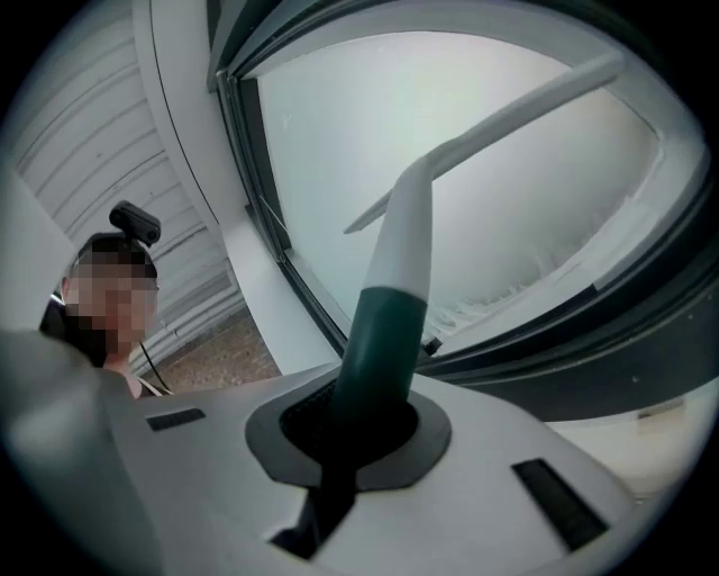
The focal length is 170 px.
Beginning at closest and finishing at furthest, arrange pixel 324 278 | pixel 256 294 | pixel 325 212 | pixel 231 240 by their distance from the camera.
pixel 325 212
pixel 324 278
pixel 256 294
pixel 231 240

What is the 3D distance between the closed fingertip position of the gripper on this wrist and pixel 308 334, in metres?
0.693

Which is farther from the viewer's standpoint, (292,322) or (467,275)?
(292,322)

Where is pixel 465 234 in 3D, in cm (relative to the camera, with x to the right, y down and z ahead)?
(11.2, -5.0, 15.5)

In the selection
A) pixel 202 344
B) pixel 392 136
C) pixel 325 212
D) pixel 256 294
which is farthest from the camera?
pixel 202 344

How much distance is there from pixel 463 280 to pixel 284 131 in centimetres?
50.6

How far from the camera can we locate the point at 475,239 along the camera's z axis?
0.148m

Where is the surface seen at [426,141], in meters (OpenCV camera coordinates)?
(0.069, -0.141, 0.132)

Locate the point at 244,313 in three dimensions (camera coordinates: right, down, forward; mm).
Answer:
(-1371, 366, 1831)

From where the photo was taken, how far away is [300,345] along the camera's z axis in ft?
2.322

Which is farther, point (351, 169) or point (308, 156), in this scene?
point (308, 156)

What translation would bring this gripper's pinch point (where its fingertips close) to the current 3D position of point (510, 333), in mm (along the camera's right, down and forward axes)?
(139, -10, 7)

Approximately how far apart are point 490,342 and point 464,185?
152mm

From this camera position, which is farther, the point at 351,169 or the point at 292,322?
the point at 292,322

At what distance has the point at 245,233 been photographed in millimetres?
1036

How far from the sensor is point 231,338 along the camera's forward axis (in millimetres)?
1665

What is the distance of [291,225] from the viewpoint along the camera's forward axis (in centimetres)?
67.7

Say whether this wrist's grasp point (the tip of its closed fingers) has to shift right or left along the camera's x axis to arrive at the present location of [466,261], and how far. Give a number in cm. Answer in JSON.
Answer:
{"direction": "right", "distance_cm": 12.8}

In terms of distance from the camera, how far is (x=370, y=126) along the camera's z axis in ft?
0.549

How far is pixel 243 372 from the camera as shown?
4.889 ft

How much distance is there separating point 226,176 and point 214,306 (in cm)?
132.3

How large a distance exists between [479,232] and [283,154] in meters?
0.519

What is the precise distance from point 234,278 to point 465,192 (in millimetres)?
2056

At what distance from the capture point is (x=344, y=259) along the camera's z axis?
43.0 centimetres

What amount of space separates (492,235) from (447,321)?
0.464 ft

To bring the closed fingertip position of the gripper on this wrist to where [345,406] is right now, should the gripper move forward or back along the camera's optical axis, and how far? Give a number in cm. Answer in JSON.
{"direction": "back", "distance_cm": 3.9}

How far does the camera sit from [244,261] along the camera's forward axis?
0.910m
